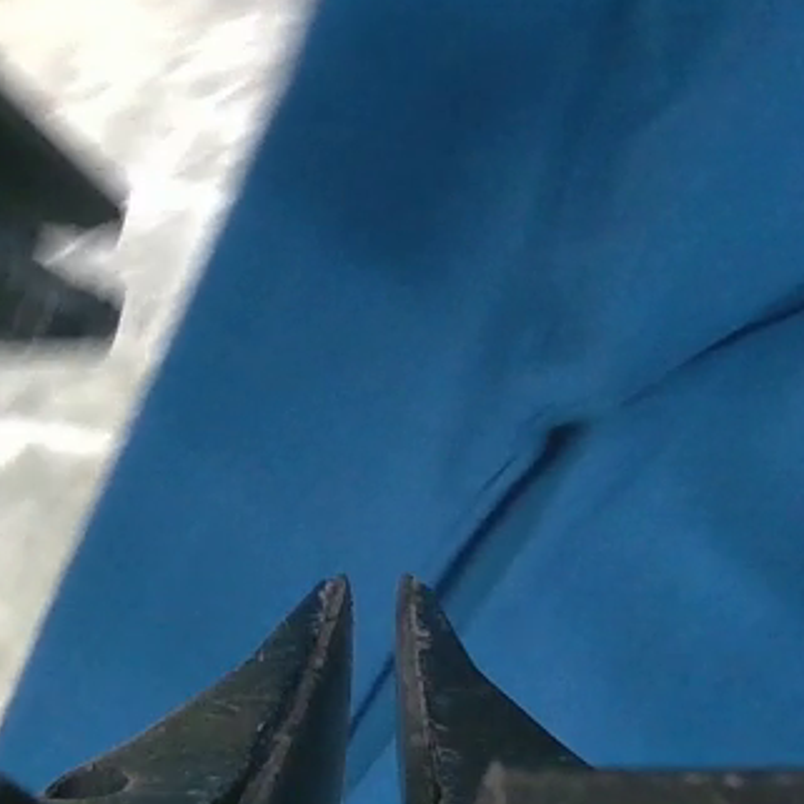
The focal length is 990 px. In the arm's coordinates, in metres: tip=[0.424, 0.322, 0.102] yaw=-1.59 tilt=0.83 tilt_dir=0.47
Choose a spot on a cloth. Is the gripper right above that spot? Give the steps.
Cloth: pixel (762, 389)
Where the gripper would land: (541, 521)
Gap right in the image: about 0.043 m
Gap up in the image: about 0.030 m
Image right, in the arm's axes = (cos(yaw), sin(yaw)) = (cos(-1.59), sin(-1.59)) = (-0.019, -1.000)
Image up, in the arm's axes = (-sin(yaw), cos(yaw)) = (1.000, -0.019)
Move = gap right * image right + gap up * image up = 0.043 * (-0.019, -1.000) + 0.030 * (1.000, -0.019) = (0.029, -0.044) m
New position = tip + move = (0.424, 0.322) + (0.029, -0.044) = (0.453, 0.278) m
Distance to move = sqrt(0.029^2 + (-0.044)^2) = 0.053 m
Lined up (within 0.02 m)? 0.053 >= 0.02, so no
